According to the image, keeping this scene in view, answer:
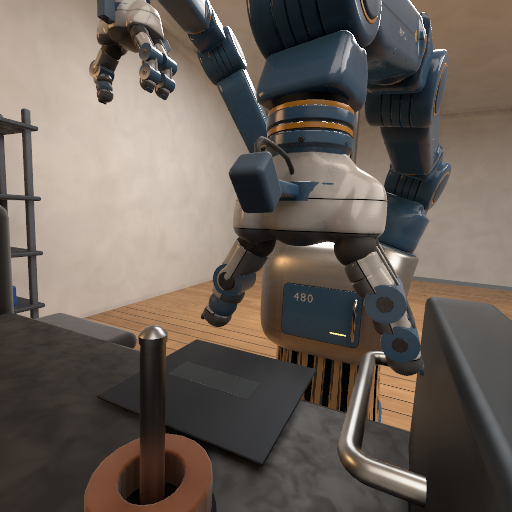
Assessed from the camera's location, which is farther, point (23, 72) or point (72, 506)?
point (23, 72)

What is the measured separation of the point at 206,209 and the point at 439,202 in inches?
174.70

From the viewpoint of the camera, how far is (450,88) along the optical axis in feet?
15.10

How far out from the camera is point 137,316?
2.98 metres

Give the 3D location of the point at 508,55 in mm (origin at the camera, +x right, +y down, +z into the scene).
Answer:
(3023, -2401, 3657)

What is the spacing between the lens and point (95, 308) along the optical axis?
297.4cm

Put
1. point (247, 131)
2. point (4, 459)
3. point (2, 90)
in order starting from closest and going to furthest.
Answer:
point (4, 459) < point (247, 131) < point (2, 90)

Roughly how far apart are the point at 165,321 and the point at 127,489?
2.75 metres

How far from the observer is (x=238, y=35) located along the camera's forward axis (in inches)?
138.40

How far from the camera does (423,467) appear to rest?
216 mm

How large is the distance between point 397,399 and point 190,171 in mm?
3482

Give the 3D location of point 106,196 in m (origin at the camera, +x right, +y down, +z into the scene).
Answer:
(-1.452, -0.578, 2.966)

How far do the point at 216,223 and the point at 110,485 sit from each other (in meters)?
4.63

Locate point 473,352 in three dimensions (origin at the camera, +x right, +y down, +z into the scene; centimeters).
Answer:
(12.4, 5.5, 17.4)

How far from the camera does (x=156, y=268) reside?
12.085ft

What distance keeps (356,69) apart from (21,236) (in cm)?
282.9

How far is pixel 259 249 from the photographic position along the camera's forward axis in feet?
0.74

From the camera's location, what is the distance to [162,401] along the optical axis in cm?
24.4

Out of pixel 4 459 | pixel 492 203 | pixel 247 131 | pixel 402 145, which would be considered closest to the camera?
pixel 4 459

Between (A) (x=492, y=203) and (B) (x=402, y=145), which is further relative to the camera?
(A) (x=492, y=203)

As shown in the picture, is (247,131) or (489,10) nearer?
(247,131)

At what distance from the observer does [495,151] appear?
539.1 centimetres

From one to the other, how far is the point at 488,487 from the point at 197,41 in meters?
0.80
